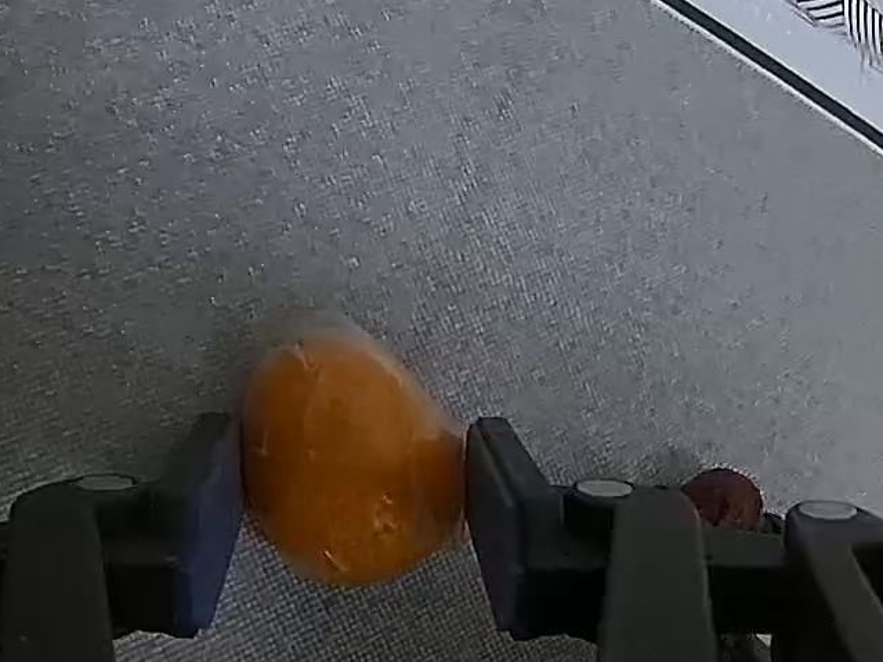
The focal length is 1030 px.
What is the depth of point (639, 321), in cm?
21.7
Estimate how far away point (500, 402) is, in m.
0.197
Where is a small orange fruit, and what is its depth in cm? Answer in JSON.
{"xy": [348, 462], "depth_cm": 14.3}
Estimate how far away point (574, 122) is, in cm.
22.7
